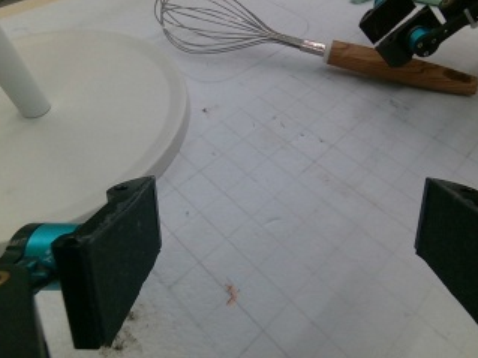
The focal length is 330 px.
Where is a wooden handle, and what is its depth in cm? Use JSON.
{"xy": [420, 74], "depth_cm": 25.2}
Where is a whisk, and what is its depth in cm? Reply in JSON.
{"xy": [213, 27], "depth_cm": 31.4}
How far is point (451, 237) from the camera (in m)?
0.086
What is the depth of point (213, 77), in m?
0.268
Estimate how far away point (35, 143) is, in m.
0.206
